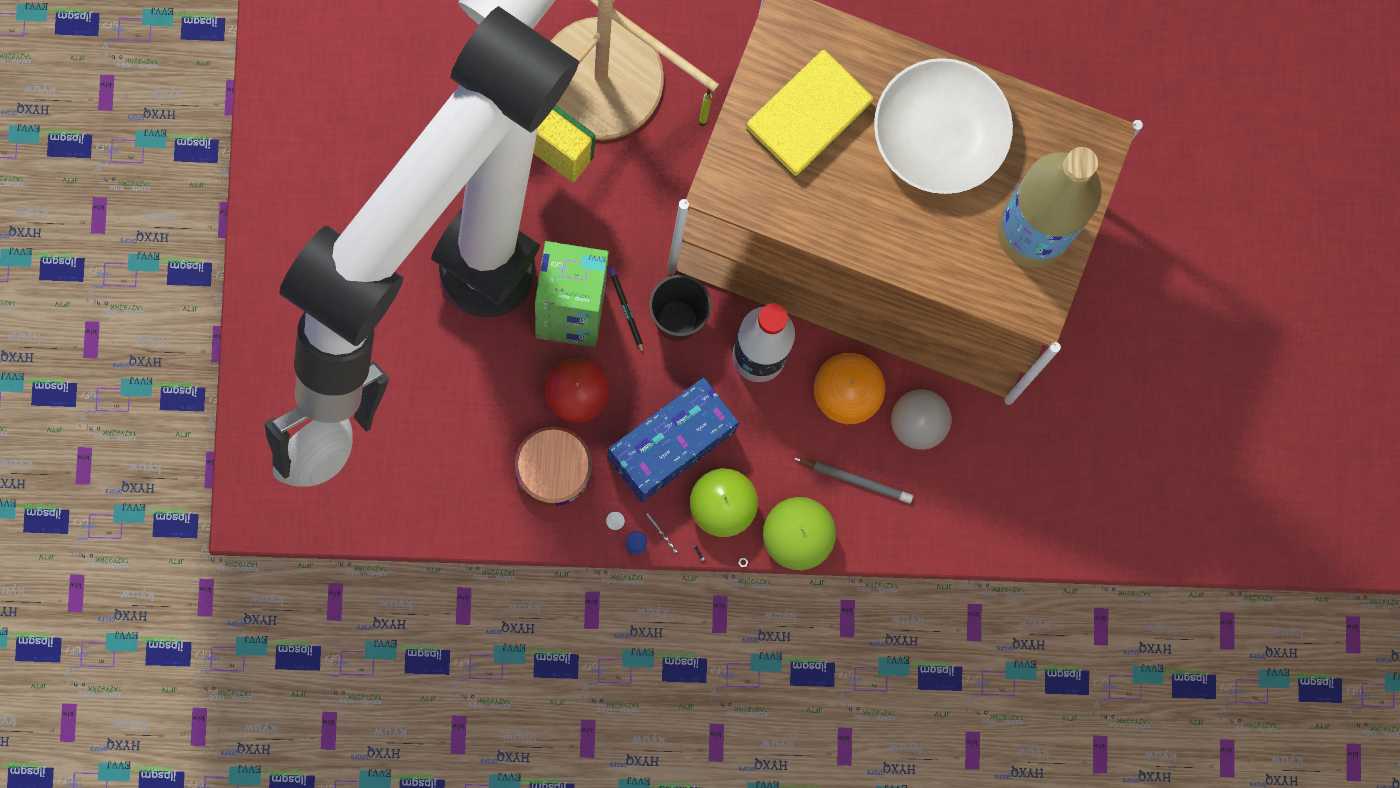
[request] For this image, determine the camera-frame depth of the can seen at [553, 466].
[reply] About 3.53 m.
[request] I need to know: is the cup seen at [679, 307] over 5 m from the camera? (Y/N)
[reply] N
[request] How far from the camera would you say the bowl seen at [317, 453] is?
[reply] Depth: 3.29 m.
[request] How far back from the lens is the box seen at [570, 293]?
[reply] 3.38 m.
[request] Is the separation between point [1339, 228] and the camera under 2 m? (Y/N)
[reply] N
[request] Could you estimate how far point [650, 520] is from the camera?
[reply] Close to 3.56 m.
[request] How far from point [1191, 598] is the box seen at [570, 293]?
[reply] My estimate is 1.30 m.
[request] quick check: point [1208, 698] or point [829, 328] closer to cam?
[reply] Should be point [829, 328].
